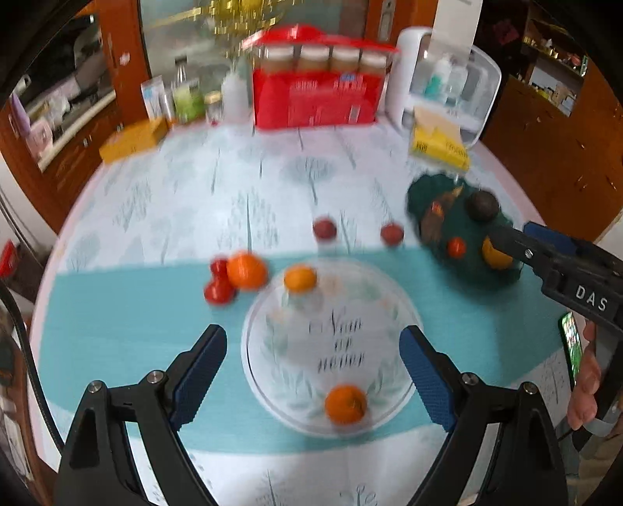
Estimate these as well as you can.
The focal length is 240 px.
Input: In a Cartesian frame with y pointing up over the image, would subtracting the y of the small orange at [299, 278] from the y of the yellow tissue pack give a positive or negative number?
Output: positive
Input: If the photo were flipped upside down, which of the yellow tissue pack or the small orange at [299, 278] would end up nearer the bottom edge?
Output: the yellow tissue pack
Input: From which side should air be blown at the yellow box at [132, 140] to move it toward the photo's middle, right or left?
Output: left
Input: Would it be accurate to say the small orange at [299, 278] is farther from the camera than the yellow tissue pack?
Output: no
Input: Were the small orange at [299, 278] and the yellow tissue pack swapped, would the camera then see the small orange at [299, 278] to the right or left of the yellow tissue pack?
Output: right
